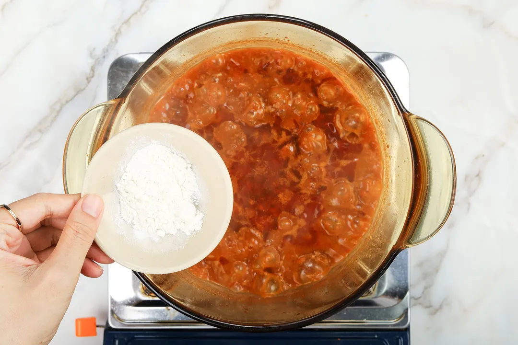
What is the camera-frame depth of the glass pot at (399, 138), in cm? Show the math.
Opposite edges: (139, 276), (381, 68)
Physical size across the view ≈ 26.1 cm
Apparent size = √((381 − 139)² + (276 − 68)²) = 319 px
Focal length ≈ 690 px
Depth = focal length × physical size / apparent size = 690 × 26.1 / 319 = 56.5 cm
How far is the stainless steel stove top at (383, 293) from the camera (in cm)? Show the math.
Opposite edges: (107, 271), (409, 271)
Physical size across the view ≈ 27.0 cm
Apparent size = 409 − 107 = 302 px
Depth = focal length × physical size / apparent size = 690 × 27.0 / 302 = 61.7 cm
